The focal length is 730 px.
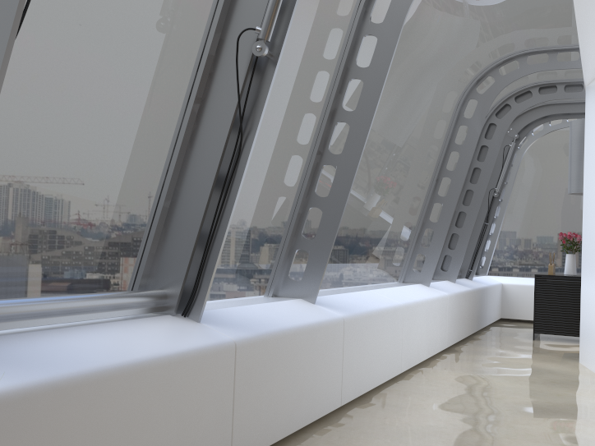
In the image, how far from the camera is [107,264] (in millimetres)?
3178

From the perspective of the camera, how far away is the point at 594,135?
7368mm

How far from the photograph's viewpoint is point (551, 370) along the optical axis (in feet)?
23.4

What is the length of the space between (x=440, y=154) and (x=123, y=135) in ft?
18.0

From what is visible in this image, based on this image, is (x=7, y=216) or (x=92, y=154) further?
(x=92, y=154)

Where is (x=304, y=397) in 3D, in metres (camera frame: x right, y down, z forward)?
(0.04, 0.99, 4.15)

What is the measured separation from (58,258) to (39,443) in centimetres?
90

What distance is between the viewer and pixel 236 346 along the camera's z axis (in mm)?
3351

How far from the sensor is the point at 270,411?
3.72 meters

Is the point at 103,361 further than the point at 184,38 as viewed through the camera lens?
No

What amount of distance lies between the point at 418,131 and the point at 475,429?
3.19 m

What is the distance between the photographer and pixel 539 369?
714cm

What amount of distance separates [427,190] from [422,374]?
7.36 ft

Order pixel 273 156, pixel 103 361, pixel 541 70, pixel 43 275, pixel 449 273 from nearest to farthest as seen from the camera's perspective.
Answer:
pixel 103 361, pixel 43 275, pixel 273 156, pixel 541 70, pixel 449 273

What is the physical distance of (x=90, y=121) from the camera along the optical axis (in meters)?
2.80

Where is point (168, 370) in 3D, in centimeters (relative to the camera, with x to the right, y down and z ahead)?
(-50, 57, 282)

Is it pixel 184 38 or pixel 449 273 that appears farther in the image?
pixel 449 273

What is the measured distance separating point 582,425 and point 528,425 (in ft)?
1.25

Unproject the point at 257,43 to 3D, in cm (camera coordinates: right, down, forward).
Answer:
(-18, -80, 324)

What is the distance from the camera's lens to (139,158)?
3.15 meters

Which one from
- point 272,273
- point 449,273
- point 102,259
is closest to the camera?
point 102,259

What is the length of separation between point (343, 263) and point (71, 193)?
359cm

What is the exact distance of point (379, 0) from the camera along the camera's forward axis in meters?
5.00
